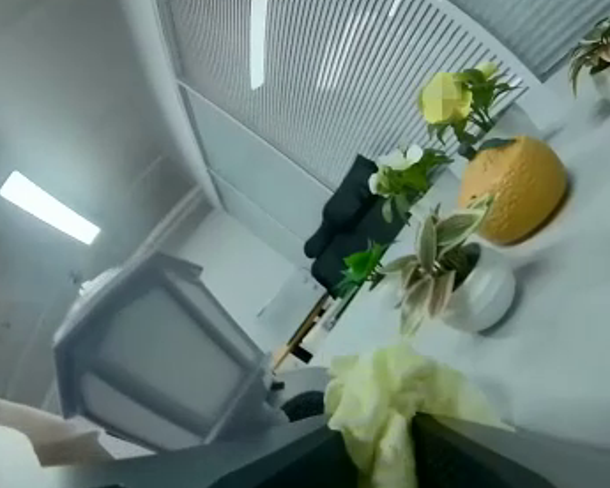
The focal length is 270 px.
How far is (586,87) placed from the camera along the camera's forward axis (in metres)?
0.208

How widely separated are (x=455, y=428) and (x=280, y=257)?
378.5 centimetres

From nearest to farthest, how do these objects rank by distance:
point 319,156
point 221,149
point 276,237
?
1. point 319,156
2. point 221,149
3. point 276,237

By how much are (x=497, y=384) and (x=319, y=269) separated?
1.693 m

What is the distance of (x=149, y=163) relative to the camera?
9.820 feet

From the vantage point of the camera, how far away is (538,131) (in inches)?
8.95

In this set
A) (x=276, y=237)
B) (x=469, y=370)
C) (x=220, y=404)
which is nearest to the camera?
(x=220, y=404)

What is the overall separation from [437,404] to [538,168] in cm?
18.0

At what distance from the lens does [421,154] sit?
0.319m

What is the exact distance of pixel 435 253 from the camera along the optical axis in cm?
13.7

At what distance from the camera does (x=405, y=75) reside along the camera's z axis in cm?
71.7

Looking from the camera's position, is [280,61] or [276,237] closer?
[280,61]

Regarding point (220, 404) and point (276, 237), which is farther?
point (276, 237)

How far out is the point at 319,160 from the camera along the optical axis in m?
1.410

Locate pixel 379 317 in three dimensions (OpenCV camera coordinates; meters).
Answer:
(0.111, 0.112, 0.385)

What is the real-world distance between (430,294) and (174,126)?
2.852m

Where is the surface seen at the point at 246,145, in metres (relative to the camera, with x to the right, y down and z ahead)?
(-0.414, -0.670, 1.868)

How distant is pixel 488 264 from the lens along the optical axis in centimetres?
13.0

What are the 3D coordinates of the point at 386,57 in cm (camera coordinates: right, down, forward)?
(21.0, -57.6, 71.7)

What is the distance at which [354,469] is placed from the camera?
0.081 meters

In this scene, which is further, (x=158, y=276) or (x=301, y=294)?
(x=301, y=294)

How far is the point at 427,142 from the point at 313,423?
965 mm

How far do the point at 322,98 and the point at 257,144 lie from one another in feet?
2.571
